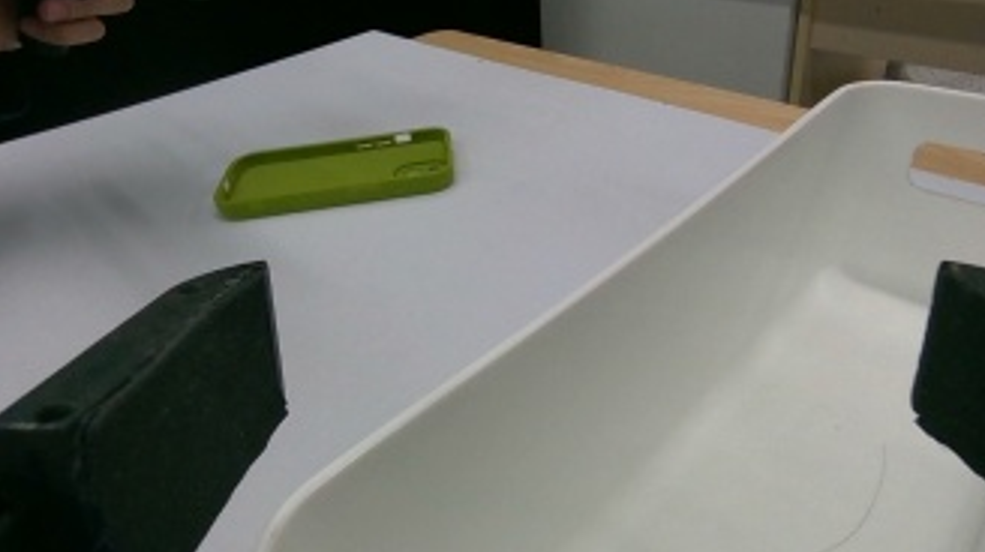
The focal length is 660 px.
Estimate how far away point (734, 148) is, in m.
0.429
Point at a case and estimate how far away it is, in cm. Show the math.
Location: (337, 169)
Edge pixels: (219, 190), (450, 157)
Size in pixels = √((450 − 219)² + (190 − 157)²) = 233 px
Real size ≈ 15.2 cm
Depth = focal length × real size ÷ size in pixels = 660 × 15.2 ÷ 233 = 43.1 cm
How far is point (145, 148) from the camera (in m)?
0.515
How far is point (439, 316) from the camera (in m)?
0.309
